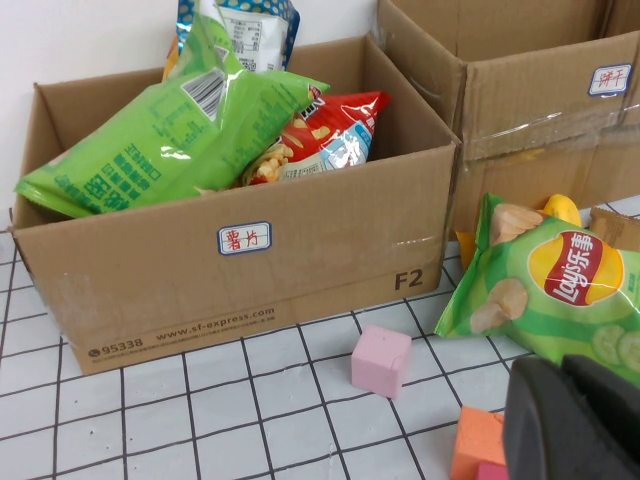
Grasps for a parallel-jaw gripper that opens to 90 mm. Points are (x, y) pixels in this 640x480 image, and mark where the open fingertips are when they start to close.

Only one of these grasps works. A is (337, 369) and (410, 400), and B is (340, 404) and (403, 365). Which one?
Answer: A

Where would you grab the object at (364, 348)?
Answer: [[337, 379], [419, 351]]

